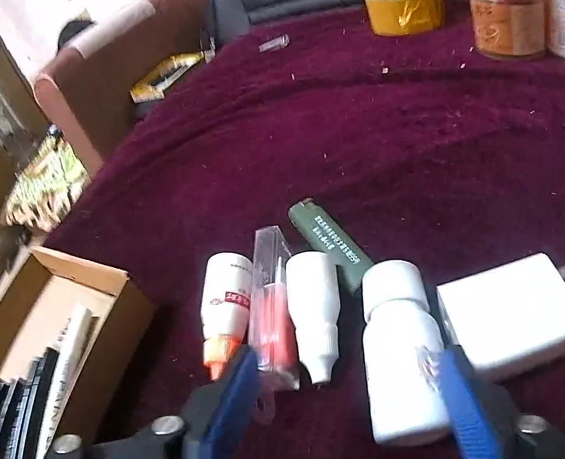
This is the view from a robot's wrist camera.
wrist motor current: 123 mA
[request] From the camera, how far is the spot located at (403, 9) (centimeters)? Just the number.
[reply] 39.1
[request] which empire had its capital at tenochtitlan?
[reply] the aztec empire
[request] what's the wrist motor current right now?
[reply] the wrist motor current is 123 mA.
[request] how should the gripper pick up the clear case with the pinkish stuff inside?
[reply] gently by its sides, without squeezing hard
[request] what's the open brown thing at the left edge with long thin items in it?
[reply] a cardboard box
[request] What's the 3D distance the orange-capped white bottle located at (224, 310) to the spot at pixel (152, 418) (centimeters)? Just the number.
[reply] 8.4
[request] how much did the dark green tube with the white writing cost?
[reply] i can't tell what it cost from a photo.
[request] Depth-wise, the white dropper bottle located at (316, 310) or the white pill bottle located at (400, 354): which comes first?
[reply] white pill bottle
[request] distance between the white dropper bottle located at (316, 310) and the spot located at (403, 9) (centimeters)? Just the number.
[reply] 41.1
